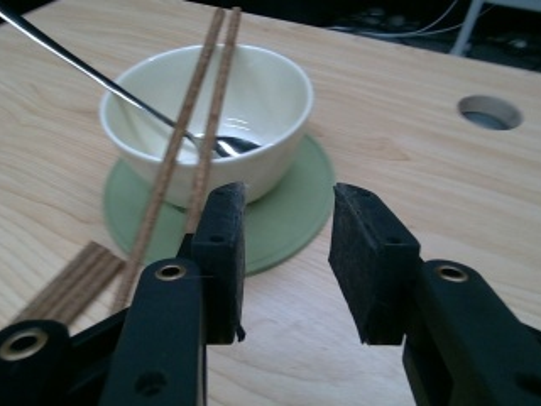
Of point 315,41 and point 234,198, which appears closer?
point 234,198

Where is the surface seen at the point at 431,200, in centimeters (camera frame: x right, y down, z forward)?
(10.8, -0.2, 24.9)

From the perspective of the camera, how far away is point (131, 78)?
230 millimetres

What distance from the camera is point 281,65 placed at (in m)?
0.237

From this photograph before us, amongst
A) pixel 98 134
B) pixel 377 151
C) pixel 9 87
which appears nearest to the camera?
pixel 377 151

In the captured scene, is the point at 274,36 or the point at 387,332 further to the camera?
the point at 274,36

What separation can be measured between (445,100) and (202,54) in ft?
0.714

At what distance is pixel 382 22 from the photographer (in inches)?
71.55

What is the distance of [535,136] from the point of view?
0.959ft

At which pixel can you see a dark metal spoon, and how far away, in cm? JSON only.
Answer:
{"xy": [112, 83], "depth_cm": 21.6}

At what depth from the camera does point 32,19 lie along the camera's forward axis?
17.84 inches

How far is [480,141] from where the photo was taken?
11.36 inches

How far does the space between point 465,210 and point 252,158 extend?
15.3cm

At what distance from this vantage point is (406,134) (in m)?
0.295

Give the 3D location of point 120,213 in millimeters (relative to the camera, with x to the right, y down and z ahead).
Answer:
(-99, 7, 239)

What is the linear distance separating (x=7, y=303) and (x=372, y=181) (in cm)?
23.9

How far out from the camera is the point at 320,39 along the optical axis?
40.1 cm

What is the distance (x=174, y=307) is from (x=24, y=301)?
0.631ft
